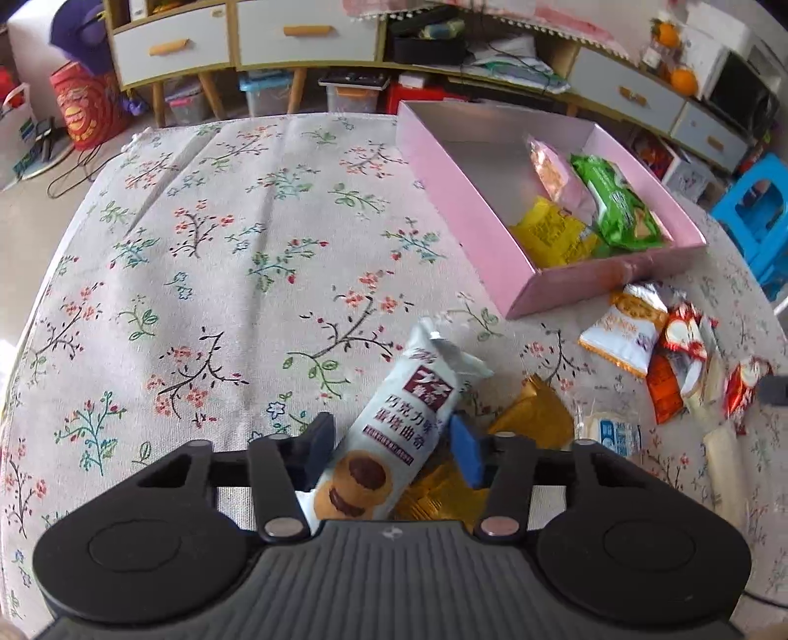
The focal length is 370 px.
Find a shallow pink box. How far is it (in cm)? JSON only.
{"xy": [466, 152], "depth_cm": 30.5}
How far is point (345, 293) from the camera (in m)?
0.209
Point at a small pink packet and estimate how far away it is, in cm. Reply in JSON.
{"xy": [565, 187], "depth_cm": 25.1}
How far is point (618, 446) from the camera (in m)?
0.158
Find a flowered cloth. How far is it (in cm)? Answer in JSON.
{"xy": [242, 276], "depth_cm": 20.7}
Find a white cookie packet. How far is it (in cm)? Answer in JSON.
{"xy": [395, 434], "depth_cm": 13.7}
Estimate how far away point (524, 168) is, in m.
0.310
